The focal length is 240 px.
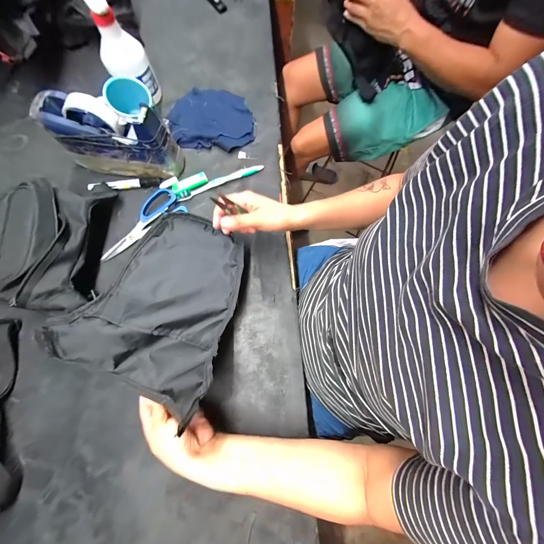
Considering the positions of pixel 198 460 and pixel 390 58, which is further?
pixel 390 58

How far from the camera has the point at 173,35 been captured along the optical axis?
58.8 centimetres

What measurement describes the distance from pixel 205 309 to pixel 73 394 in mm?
252

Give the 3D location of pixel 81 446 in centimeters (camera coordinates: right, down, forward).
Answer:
(-28.7, 26.3, 36.5)

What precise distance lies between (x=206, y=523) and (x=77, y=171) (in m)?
0.653

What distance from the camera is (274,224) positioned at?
0.357 meters

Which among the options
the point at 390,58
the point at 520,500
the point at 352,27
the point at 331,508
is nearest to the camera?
the point at 520,500

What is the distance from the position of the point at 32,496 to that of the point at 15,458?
6.0cm

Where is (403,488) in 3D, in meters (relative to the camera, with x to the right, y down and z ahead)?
(0.126, 0.207, 0.232)

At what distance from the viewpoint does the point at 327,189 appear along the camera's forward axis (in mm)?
1475

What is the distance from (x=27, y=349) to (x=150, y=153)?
38.2 cm

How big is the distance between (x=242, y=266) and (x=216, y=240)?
0.214 feet

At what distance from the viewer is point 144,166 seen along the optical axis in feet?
1.494

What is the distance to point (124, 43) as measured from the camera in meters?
0.436

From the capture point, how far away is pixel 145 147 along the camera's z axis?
0.413m

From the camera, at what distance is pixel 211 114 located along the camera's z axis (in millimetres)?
510

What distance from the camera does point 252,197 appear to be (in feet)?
1.167

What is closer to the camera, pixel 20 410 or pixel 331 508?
pixel 331 508

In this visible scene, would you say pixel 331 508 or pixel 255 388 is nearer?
pixel 331 508

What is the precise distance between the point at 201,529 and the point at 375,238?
45.1cm

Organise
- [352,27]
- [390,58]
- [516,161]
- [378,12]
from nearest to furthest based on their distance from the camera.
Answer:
1. [516,161]
2. [378,12]
3. [352,27]
4. [390,58]

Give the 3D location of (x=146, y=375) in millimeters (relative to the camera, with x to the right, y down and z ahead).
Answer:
(-174, 143, 336)

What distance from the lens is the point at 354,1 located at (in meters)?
0.544
